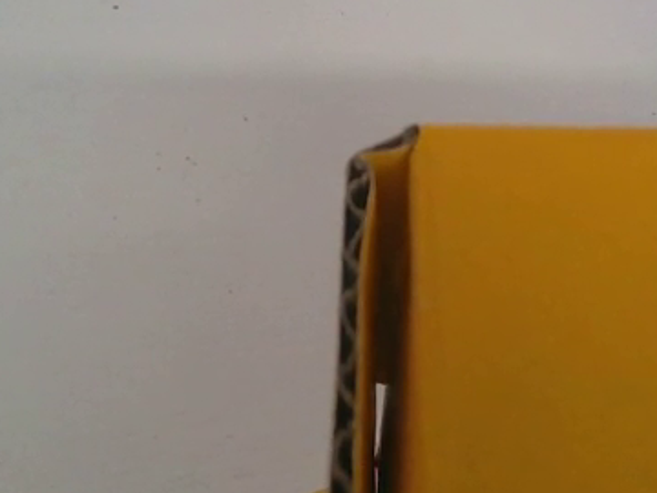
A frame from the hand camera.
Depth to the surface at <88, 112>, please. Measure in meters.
0.247 meters
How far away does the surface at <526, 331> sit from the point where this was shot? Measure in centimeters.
6.3 centimeters
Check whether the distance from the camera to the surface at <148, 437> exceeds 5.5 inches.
yep
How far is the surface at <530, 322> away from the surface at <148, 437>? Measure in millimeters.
164 millimeters
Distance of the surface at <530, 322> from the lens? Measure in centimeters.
6.3 centimeters
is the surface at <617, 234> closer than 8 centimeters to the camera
yep
